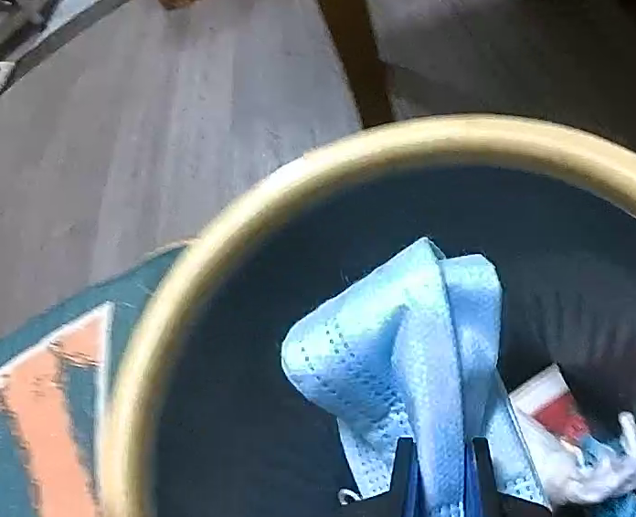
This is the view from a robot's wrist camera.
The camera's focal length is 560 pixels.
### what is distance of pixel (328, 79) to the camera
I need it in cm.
Around 76.4 cm.

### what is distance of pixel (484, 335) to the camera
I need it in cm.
Around 11.6 cm.

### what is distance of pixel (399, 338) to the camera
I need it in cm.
Around 11.5 cm.

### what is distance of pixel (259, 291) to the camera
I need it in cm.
Around 26.7 cm.

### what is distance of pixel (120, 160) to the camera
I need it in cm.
Around 89.6 cm.

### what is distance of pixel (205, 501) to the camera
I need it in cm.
Around 24.0 cm.

